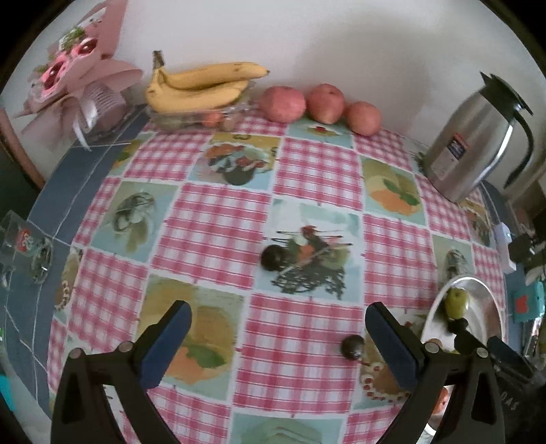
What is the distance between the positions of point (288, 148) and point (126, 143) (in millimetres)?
319

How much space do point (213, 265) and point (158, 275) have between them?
0.223 ft

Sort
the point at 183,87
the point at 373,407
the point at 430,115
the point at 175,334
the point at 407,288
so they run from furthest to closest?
the point at 430,115
the point at 183,87
the point at 407,288
the point at 373,407
the point at 175,334

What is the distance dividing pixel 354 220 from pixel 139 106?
22.19 inches

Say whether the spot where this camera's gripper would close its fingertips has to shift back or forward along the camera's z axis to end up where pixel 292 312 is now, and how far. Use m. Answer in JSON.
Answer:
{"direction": "forward", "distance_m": 0.077}

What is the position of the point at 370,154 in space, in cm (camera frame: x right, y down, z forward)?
(16.5, -15.1, 32.2)

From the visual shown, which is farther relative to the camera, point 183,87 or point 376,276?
point 183,87

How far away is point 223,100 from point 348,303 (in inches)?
13.41

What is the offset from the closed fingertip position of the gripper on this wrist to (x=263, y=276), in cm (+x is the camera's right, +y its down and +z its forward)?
(-1.4, 0.4, 9.2)

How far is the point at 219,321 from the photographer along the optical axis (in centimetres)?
19.8

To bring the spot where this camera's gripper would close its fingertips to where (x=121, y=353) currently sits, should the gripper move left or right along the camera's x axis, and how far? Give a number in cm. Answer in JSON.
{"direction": "left", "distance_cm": 6.0}

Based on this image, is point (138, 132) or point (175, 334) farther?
point (138, 132)

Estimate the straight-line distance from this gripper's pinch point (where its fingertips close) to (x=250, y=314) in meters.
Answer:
0.088

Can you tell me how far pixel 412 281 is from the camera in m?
0.230

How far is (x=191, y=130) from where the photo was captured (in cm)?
31.8

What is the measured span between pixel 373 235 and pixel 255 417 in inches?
10.06

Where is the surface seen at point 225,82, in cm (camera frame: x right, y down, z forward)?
(-9.0, -27.9, 28.5)

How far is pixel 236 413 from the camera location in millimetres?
155

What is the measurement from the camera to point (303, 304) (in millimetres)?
213

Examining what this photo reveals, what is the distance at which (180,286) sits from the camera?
0.209 meters

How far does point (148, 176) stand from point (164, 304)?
197 mm

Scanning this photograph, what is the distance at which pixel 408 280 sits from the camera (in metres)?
0.230

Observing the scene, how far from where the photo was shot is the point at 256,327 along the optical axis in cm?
19.9

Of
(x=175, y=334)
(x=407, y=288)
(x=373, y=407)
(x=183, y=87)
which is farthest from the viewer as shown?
(x=183, y=87)

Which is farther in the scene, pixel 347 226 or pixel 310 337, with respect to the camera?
pixel 347 226

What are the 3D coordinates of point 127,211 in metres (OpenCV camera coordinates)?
(-0.211, -0.040, 0.241)

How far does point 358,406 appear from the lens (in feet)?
0.536
